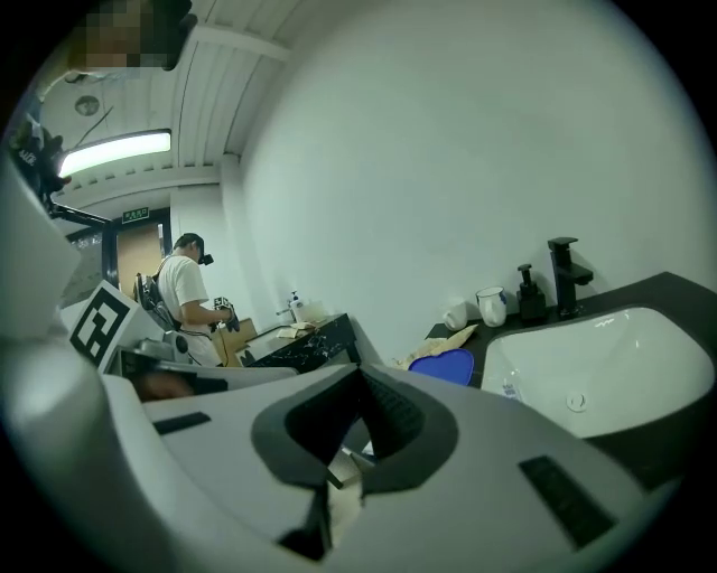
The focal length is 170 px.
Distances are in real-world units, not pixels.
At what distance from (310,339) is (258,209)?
52.05 inches

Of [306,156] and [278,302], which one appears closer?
[306,156]

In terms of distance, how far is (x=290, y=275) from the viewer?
1.143m

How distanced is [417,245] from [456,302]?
0.226 m

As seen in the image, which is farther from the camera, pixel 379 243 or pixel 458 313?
pixel 379 243

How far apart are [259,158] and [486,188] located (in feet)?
5.572

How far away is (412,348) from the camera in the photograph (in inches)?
25.15

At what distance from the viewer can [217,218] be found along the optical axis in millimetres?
1578

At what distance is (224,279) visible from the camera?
5.053 feet

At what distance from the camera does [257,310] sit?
1470 millimetres

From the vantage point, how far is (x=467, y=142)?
0.341 m

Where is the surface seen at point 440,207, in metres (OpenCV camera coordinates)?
(0.249, -0.231, 0.455)

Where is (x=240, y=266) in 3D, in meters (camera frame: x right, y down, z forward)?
(-1.160, -0.169, 1.460)

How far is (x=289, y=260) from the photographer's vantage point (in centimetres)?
110.5

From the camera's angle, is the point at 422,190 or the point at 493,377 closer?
the point at 493,377

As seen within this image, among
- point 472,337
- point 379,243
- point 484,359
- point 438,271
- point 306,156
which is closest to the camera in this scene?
point 484,359

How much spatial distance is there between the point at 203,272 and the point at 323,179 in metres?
1.674

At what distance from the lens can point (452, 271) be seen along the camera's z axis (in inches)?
19.03

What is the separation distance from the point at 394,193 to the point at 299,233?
63.7 cm

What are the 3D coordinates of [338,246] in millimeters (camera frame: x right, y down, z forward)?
(-90, -174, 769)

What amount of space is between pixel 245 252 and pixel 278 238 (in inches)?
25.36

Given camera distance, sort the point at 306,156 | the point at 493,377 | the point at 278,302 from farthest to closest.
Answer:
the point at 278,302 > the point at 306,156 > the point at 493,377

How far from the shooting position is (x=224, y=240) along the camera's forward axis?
5.249 feet
